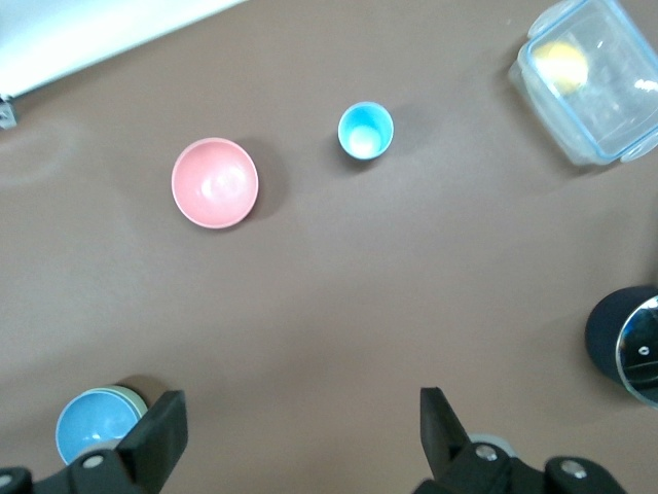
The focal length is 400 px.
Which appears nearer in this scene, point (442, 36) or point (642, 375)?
point (642, 375)

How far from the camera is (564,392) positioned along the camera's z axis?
632 mm

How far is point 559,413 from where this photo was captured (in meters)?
0.635

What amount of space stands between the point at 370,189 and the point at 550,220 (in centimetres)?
28.3

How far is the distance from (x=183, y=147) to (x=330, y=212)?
0.265 metres

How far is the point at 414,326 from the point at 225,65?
0.519m

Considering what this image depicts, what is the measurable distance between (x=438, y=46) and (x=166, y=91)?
44.0cm

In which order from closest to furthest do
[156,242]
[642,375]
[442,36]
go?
[642,375] → [442,36] → [156,242]

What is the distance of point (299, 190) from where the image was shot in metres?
0.641

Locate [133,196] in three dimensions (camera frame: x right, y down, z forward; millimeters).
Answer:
(-333, -88, 663)

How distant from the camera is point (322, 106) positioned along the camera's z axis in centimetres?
62.9

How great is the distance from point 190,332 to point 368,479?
15.28 inches

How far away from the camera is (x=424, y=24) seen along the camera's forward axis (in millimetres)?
607

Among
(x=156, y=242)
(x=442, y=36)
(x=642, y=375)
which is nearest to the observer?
(x=642, y=375)

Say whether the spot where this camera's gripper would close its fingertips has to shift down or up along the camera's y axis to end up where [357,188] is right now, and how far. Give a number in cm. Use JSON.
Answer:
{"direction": "up", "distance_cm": 15.5}

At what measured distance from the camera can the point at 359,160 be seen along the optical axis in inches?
24.81

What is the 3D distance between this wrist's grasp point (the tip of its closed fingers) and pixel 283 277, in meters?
0.494

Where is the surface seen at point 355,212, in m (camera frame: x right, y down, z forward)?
(0.038, -0.058, 0.637)

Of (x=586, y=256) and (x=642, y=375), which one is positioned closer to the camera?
(x=642, y=375)

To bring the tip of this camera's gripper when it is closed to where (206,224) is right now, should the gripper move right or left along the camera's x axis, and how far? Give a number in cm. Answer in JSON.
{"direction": "left", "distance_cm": 18.5}

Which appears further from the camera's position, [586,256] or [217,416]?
[217,416]

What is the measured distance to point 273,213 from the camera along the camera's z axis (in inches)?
25.47

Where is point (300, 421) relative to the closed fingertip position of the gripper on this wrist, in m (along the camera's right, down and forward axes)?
(-0.041, 0.231, 0.504)

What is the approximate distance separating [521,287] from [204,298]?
51.6 centimetres

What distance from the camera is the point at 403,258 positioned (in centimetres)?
63.6

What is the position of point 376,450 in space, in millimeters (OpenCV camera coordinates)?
(75, 336, 661)

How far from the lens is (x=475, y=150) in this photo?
615 millimetres
